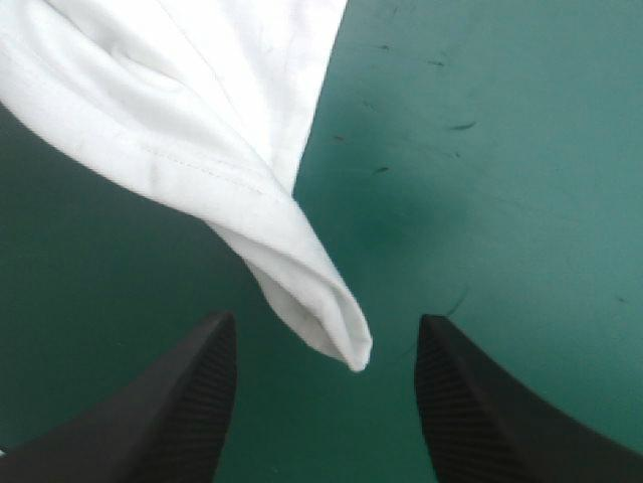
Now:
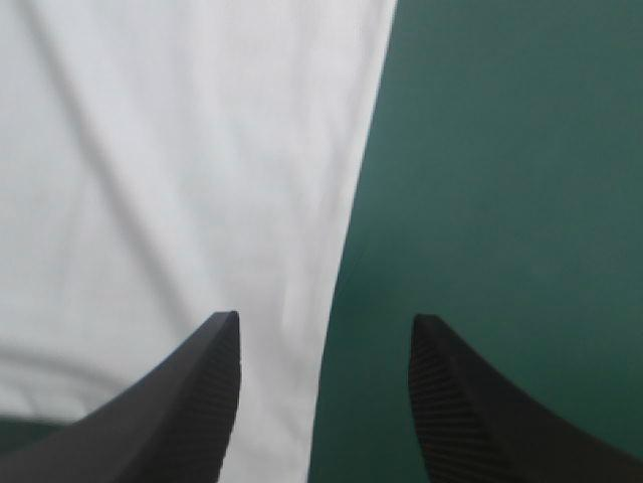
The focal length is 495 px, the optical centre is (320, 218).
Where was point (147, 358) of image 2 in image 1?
hidden
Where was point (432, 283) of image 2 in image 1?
[534, 359]
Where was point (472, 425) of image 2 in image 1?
on the gripper
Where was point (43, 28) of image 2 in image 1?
out of view
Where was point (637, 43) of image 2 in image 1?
out of view
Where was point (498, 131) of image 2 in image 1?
out of view
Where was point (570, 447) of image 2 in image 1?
on the gripper
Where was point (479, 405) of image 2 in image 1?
on the gripper
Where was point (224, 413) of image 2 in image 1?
on the gripper
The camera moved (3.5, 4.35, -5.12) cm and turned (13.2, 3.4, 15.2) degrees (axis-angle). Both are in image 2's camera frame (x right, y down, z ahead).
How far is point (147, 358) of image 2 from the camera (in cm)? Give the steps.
In image 1: hidden, so can't triangulate
Depth ≈ 22.7 cm
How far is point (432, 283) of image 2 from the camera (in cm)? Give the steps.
In image 1: (534, 359)
Lens distortion: small
Corrected for the turn = (534, 359) rotated by (-13.2, -3.4, -15.2) degrees = (563, 422)
Parallax in y = 422 - 283 = 139 px
Pixels from centre = 422 - 218 = 204 px
Depth = (focal length × move down - pixels from centre × move ahead) / parallax = (495 × 4.35 - 204 × (-5.12)) / 139 = (2153.25 - (-1044.48)) / 139 = 3197.73 / 139 = 23.0 cm
